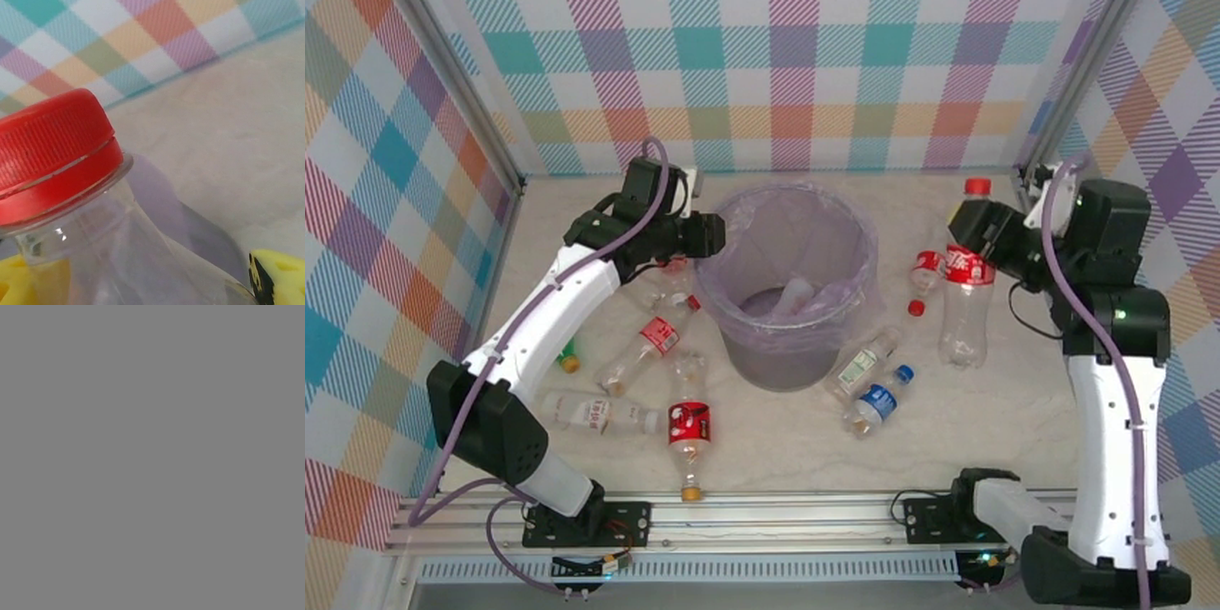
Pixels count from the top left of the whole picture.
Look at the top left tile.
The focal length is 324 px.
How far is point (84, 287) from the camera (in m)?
0.069
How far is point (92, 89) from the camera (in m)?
0.815
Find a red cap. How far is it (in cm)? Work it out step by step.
Position in the image: (37, 153)
Edge pixels: (19, 111), (62, 208)
Apparent size = sqrt((62 - 19)^2 + (208 - 111)^2) = 106 px
Physical size: about 2.2 cm
Distance = focal length * physical size / apparent size = 324 * 2.2 / 106 = 6.7 cm
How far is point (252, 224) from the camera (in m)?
0.477
